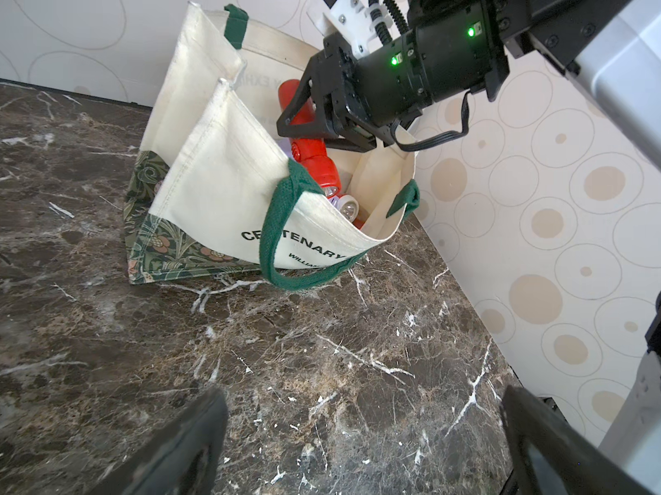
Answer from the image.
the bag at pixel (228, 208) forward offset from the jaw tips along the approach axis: 16.7 cm
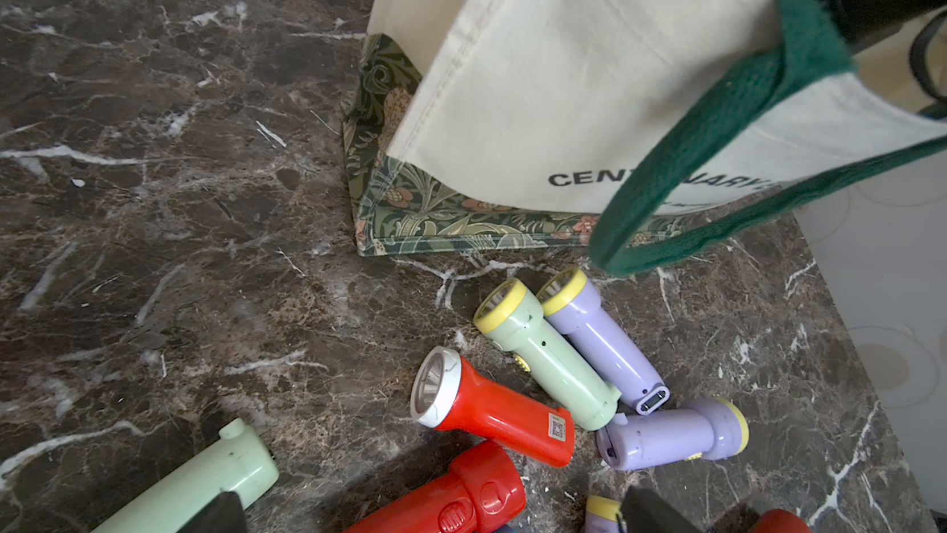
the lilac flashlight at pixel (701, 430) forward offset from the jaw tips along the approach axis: 16.1 cm
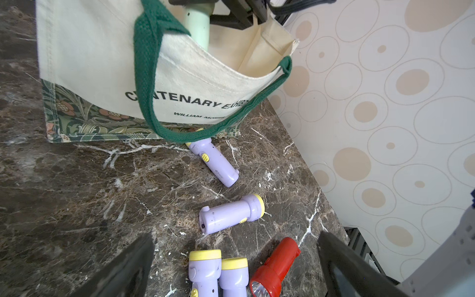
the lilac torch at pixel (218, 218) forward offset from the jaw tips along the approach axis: 12.7 cm
